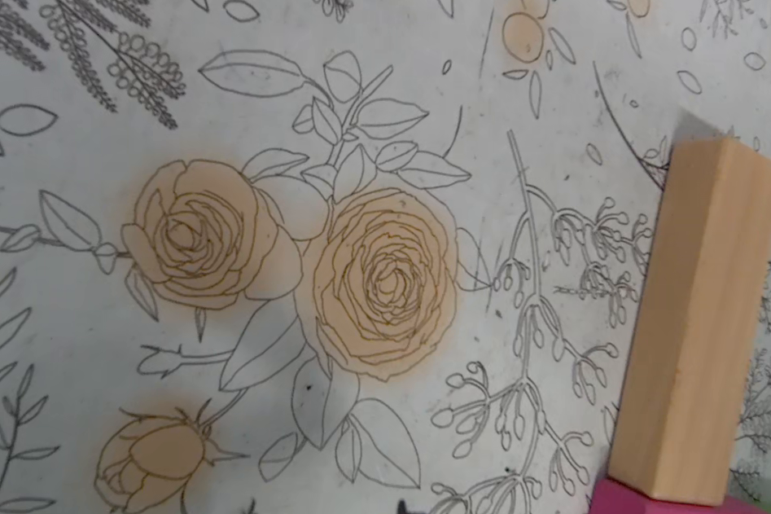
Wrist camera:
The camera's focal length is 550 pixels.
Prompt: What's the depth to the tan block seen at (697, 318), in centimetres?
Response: 13.9 cm

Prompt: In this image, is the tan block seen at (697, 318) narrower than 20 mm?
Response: no

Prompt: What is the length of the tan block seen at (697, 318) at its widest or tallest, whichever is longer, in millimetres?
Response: 87 mm

